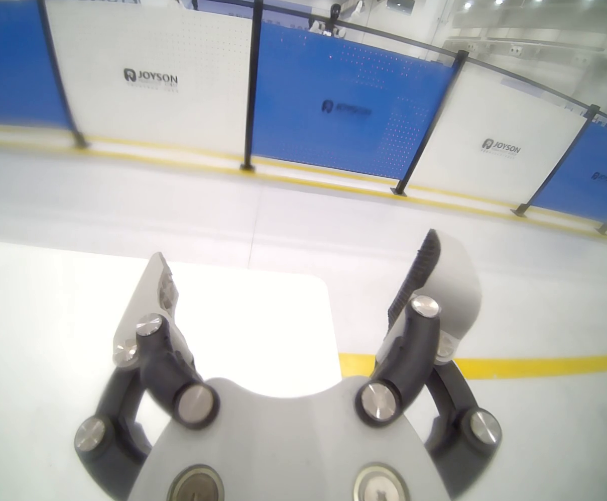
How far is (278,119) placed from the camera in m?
1.856

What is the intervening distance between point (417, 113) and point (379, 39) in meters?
0.608

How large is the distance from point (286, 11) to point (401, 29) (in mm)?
1512

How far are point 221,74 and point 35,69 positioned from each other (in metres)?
1.443

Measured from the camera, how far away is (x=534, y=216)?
2478 mm

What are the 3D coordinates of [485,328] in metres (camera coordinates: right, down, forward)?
(0.980, 0.423, 1.321)

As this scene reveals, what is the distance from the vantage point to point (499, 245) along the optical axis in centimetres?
192.8

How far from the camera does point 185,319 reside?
387mm

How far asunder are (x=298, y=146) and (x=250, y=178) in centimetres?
49.5

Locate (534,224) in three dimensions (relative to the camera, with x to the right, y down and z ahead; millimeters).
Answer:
(2260, -251, 2325)

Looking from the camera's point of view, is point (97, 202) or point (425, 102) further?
point (425, 102)

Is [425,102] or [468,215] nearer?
[425,102]

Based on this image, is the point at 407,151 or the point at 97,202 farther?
the point at 407,151

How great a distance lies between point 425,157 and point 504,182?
36.76 inches

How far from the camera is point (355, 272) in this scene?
1426 millimetres

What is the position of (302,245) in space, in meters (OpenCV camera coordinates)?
(-0.018, -0.027, 1.497)

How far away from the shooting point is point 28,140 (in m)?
1.747

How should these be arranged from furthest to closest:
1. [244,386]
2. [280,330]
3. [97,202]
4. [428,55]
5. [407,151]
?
[407,151]
[428,55]
[97,202]
[280,330]
[244,386]

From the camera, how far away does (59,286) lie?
1.234 feet

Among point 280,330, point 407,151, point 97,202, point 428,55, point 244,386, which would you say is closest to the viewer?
point 244,386

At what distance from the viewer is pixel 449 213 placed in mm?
2127

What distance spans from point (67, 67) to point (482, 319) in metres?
3.258

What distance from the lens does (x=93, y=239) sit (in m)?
1.239
